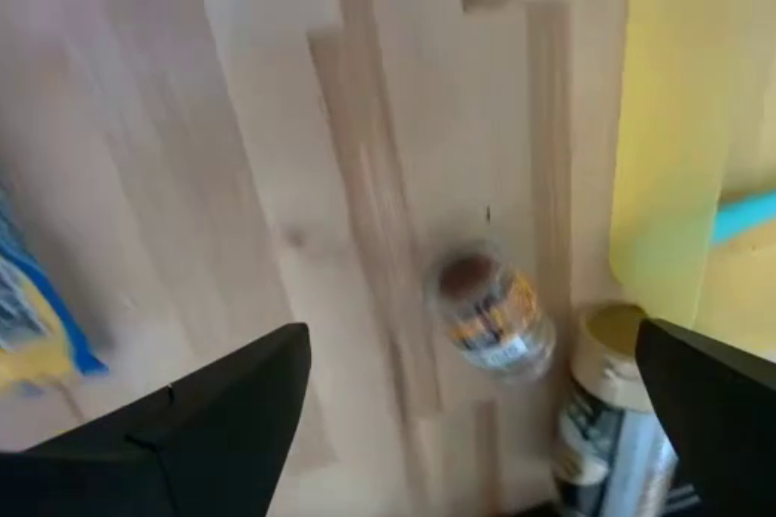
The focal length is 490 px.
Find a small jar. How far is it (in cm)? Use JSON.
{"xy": [490, 322], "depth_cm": 19.2}
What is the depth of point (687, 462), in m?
0.099
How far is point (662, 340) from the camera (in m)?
0.107
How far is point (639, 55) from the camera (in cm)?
20.2
